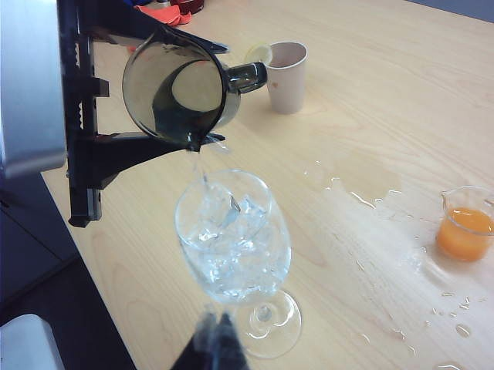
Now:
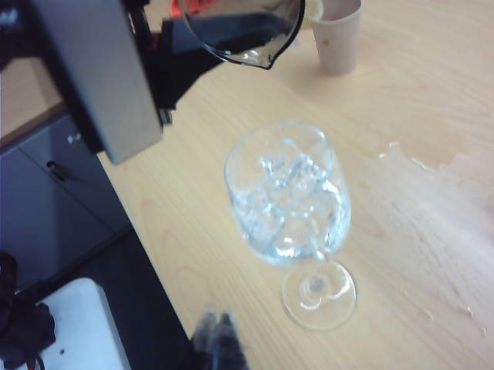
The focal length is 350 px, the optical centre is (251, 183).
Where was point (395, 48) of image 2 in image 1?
[337, 91]
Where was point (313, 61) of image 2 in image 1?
[265, 99]
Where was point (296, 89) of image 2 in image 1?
[248, 125]
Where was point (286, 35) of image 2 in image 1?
moved
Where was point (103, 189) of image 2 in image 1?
[51, 216]
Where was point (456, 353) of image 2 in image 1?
out of view
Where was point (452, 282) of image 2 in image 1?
[386, 307]
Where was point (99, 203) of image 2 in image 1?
[46, 230]
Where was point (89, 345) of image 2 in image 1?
out of view
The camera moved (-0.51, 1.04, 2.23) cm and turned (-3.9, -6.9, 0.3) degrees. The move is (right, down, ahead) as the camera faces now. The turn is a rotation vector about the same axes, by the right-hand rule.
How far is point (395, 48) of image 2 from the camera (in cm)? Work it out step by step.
Match in image 1: (337, 91)
Lens distortion: small
Corrected for the turn = (337, 91) rotated by (3.9, 6.9, -0.3) degrees = (385, 60)
Shift in y = 60 − 48 = 12 px
Pixels from centre = 60 − 183 = -123 px
Depth = (focal length × move down − pixels from centre × move ahead) / shift = (350 × 1.04 − (-123) × 2.23) / 12 = (364 − (-274.29)) / 12 = 638.29 / 12 = 53.2 cm
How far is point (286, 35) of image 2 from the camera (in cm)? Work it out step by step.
Match in image 1: it moved, so can't triangulate
Depth by eye ≈ 18.1 cm
